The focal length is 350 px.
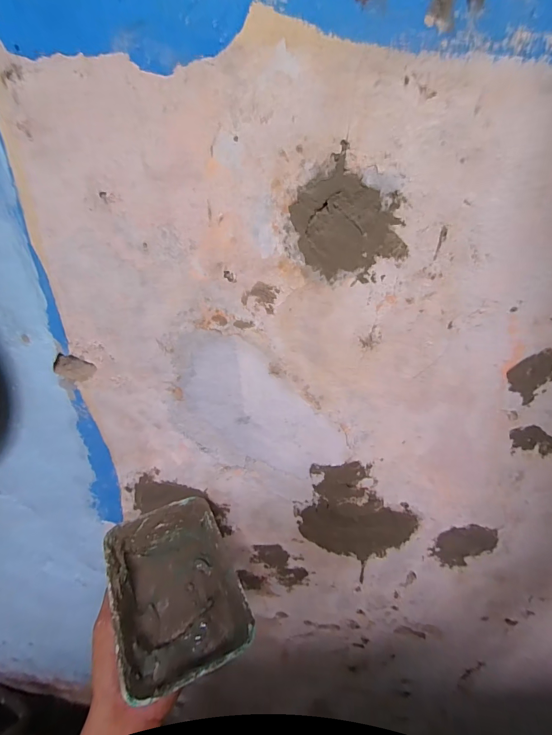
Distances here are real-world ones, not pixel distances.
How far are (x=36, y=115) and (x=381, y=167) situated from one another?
0.821 feet

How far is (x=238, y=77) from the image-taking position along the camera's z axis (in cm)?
23.4

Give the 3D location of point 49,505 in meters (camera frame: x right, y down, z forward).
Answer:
(-0.327, 0.199, 0.509)

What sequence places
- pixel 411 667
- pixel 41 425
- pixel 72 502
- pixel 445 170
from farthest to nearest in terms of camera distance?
pixel 411 667 > pixel 72 502 > pixel 41 425 > pixel 445 170

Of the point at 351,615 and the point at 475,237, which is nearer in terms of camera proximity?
the point at 475,237

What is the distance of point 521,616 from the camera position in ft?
1.781

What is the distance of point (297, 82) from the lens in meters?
0.232

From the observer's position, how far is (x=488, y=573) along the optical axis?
49.1 centimetres

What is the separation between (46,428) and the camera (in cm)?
42.0

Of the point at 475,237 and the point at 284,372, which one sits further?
the point at 284,372

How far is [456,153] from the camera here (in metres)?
0.247

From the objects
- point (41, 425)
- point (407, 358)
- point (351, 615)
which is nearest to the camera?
point (407, 358)

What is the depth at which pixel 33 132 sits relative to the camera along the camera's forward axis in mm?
260

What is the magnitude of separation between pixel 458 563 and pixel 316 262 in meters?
0.460

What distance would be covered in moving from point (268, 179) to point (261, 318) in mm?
113

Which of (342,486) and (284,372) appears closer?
(284,372)

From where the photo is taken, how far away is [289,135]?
0.249 metres

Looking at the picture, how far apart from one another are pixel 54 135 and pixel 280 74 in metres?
0.170

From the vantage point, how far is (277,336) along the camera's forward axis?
1.089 ft

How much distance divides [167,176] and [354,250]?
0.507ft

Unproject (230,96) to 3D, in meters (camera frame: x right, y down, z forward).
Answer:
(-0.031, -0.184, 0.239)

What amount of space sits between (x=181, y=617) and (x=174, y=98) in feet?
1.500

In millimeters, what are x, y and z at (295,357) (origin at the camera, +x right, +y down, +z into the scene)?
(19, -9, 343)
